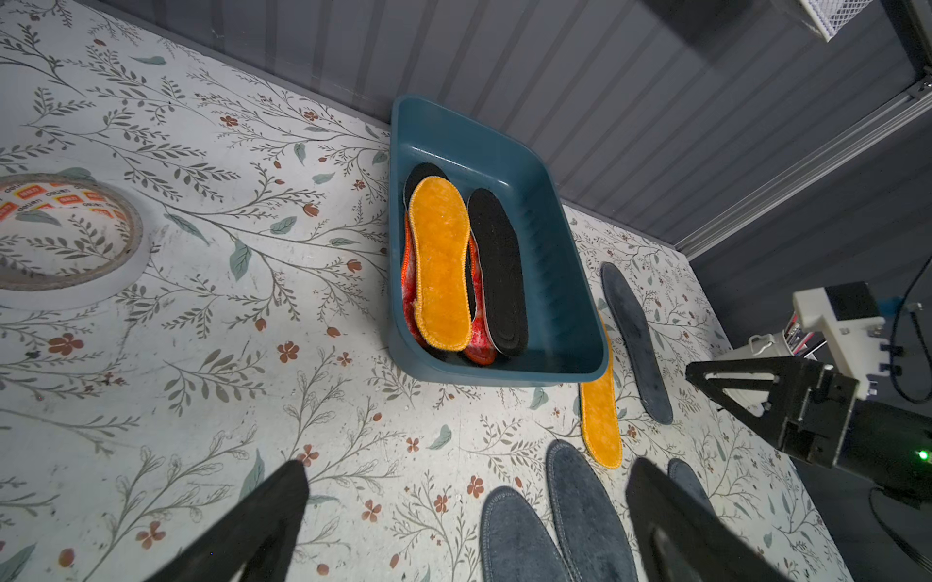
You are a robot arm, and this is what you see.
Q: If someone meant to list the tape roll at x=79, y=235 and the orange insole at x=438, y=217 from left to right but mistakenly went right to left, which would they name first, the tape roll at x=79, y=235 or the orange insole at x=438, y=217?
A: the orange insole
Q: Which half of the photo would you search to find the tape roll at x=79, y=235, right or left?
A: left
